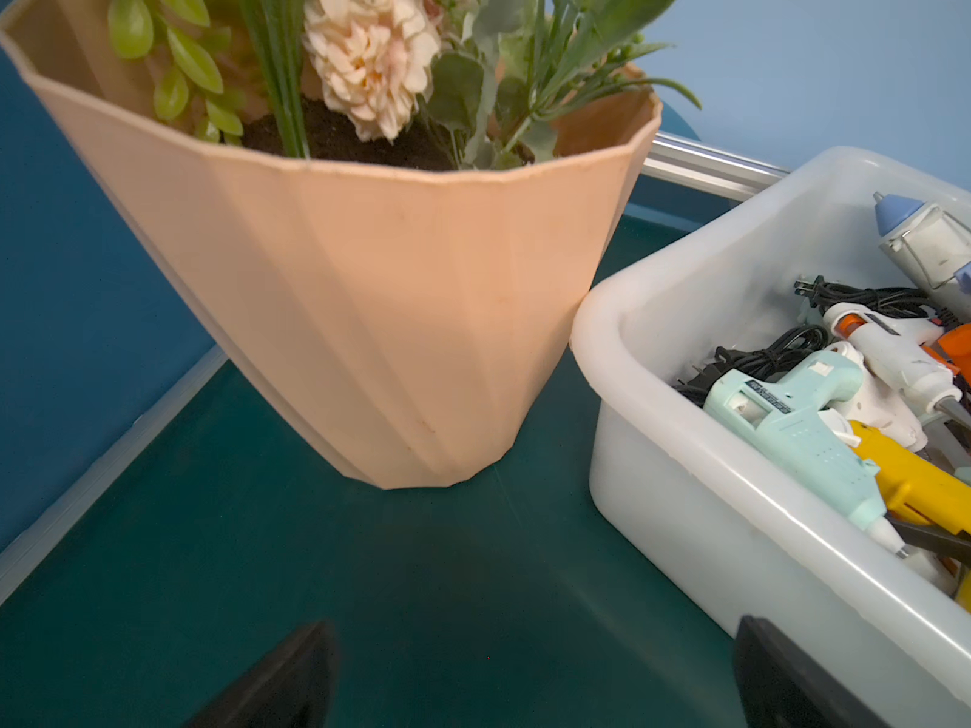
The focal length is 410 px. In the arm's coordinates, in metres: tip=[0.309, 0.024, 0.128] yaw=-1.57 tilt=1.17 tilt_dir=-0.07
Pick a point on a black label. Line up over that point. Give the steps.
Black label: at (752, 383)
Going straight down, the gripper lands at: (501, 688)
Error right in the picture ≈ 0.125 m
Error up in the picture ≈ 0.123 m
Picture right, in the arm's axes = (cos(yaw), sin(yaw)) = (cos(-1.57), sin(-1.57)) = (0.001, -1.000)
Picture up, in the arm's axes = (-sin(yaw), cos(yaw)) = (1.000, 0.001)
Move = error right × picture right + error up × picture up = 0.125 × (0.001, -1.000) + 0.123 × (1.000, 0.001) = (0.123, -0.125) m
Goal = tip + move = (0.309, 0.024) + (0.123, -0.125) = (0.432, -0.101) m
Distance to move = √(0.123² + (-0.125)²) = 0.175 m
Lined up before the move (within 0.02 m)? 0.175 ≥ 0.02, so no
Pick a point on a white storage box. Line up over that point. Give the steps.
White storage box: at (684, 517)
Going straight down, the gripper lands at: (501, 688)
Error right in the picture ≈ 0.071 m
Error up in the picture ≈ 0.052 m
Picture right, in the arm's axes = (cos(yaw), sin(yaw)) = (cos(-1.57), sin(-1.57)) = (0.001, -1.000)
Picture up, in the arm's axes = (-sin(yaw), cos(yaw)) = (1.000, 0.001)
Move = error right × picture right + error up × picture up = 0.071 × (0.001, -1.000) + 0.052 × (1.000, 0.001) = (0.052, -0.071) m
Goal = tip + move = (0.309, 0.024) + (0.052, -0.071) = (0.361, -0.047) m
Distance to move = √(0.052² + (-0.071)²) = 0.088 m
Lined up before the move (within 0.02 m)? 0.088 ≥ 0.02, so no
